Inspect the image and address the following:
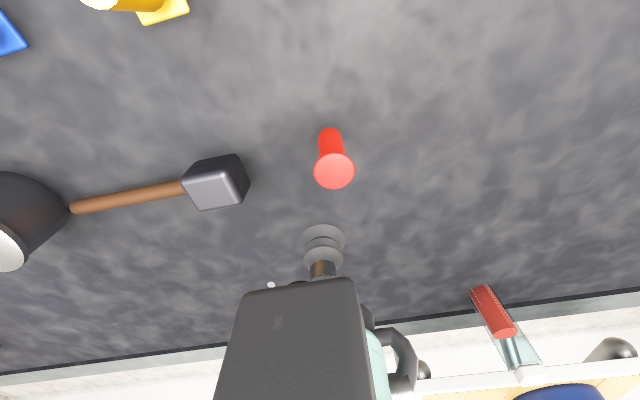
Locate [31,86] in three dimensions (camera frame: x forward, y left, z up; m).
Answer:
(0.254, 0.297, 0.117)

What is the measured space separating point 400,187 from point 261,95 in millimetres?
209

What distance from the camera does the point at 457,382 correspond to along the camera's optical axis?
523mm

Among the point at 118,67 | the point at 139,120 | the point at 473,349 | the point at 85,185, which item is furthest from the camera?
the point at 473,349

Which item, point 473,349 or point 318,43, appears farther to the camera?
point 473,349

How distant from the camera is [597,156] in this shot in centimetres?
31.3

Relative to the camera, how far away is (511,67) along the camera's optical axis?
252 mm

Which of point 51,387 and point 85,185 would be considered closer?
point 85,185

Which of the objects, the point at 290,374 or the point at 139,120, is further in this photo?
the point at 139,120

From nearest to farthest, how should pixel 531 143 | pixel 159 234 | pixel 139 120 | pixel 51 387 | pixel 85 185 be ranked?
pixel 139 120 → pixel 531 143 → pixel 85 185 → pixel 159 234 → pixel 51 387

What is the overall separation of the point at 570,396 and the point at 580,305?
0.576 ft

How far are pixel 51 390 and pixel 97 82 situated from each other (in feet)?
15.810

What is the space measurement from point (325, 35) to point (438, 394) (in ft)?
2.248

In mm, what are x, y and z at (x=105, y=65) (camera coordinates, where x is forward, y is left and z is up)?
(244, 212, 133)

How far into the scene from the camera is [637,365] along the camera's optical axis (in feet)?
1.579

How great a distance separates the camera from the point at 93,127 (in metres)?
0.280

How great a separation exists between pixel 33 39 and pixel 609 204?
0.717m

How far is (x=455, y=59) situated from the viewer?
0.810 feet

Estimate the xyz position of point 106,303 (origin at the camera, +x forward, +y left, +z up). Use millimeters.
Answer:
(482, 416, -202)

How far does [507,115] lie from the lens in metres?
0.280

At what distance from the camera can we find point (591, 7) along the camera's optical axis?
224 millimetres

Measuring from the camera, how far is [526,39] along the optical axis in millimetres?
238

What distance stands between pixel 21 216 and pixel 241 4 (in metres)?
0.347
